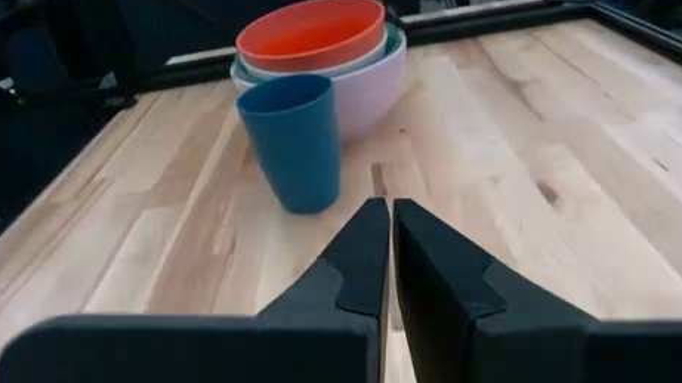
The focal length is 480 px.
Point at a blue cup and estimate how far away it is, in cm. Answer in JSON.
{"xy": [308, 136], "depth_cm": 36.5}
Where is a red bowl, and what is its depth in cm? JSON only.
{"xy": [318, 33], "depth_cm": 54.1}
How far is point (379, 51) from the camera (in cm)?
45.5
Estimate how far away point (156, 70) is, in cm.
81.1
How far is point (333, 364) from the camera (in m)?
0.04
